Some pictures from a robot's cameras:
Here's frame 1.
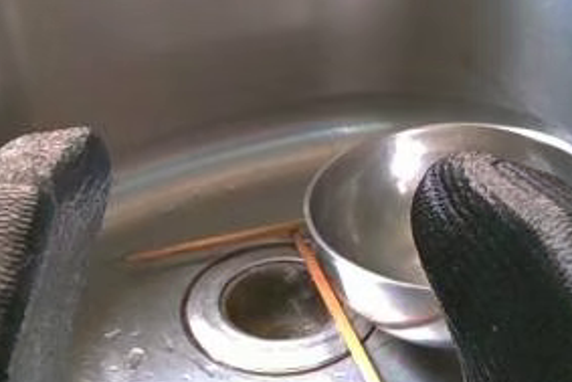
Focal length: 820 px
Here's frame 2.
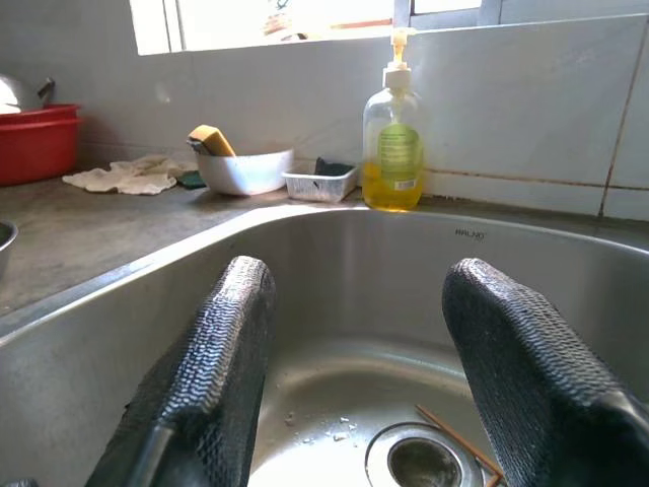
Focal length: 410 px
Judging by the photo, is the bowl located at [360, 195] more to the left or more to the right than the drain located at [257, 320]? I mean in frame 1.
right
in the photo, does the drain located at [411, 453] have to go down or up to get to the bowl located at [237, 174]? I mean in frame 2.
up
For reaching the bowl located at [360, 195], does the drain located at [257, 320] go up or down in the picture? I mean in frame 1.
up
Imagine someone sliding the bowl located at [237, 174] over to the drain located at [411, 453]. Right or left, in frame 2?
right
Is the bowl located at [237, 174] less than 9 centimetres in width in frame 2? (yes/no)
Yes.
